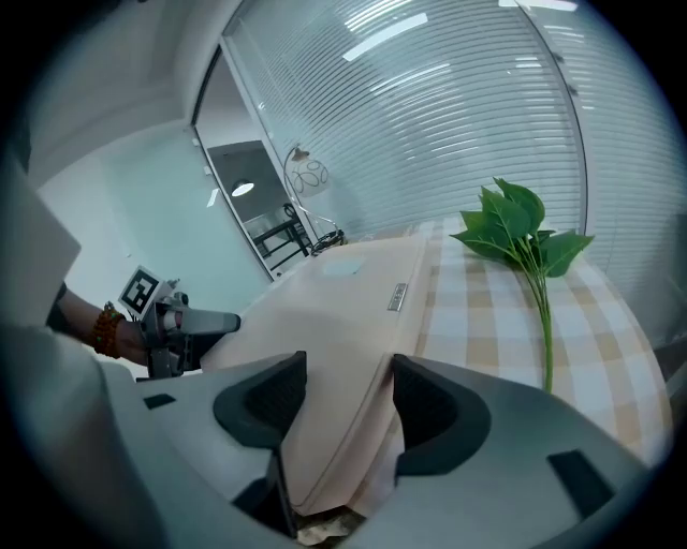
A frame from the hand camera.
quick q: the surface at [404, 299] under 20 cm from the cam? Yes
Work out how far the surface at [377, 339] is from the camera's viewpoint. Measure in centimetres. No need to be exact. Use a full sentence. Along the camera's viewing axis, the surface at [377, 339] is 12 cm out.
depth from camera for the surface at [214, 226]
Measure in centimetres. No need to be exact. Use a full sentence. The estimated depth of the surface at [214, 226] from the camera is 119 cm.
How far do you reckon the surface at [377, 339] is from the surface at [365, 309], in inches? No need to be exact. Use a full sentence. From the surface at [377, 339] to the surface at [365, 309] it is 1 in.
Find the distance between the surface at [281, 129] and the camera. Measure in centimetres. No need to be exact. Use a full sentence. The surface at [281, 129] lies at roughly 56 cm from the camera.
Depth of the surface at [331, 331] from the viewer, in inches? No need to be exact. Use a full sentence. The estimated depth of the surface at [331, 331] from the camera is 5 in.
